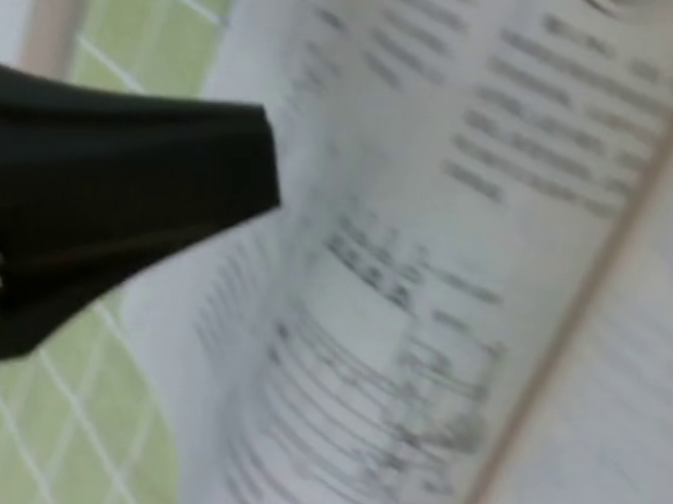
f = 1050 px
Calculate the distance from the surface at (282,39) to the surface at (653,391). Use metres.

0.176 metres

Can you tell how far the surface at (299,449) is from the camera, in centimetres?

23.5 centimetres

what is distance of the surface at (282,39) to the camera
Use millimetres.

337 millimetres

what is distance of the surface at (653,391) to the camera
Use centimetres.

21.2 centimetres

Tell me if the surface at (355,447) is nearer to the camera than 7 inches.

no

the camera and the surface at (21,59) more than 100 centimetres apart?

no

